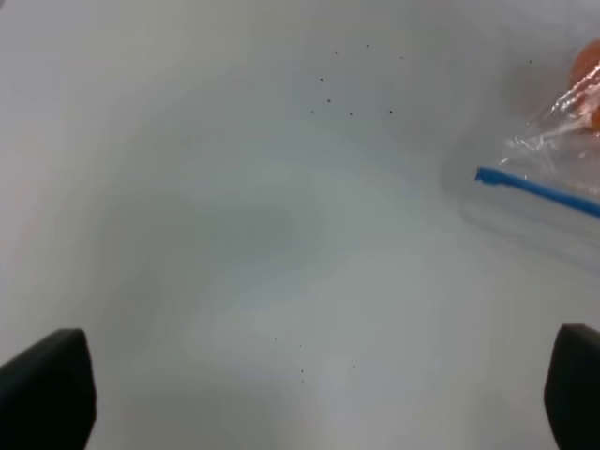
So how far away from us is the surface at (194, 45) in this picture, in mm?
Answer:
512 millimetres
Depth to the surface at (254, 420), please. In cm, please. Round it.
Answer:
35 centimetres
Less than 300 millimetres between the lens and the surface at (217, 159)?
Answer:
nope
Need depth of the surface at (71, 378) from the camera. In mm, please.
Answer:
114 millimetres
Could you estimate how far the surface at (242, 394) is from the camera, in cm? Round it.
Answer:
35 centimetres
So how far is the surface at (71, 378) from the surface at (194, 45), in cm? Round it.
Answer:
45 centimetres
